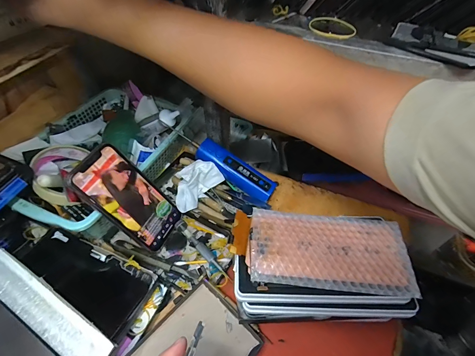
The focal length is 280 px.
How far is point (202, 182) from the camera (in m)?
0.404
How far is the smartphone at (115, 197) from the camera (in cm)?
36.8
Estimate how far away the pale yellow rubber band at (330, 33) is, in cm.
32.6
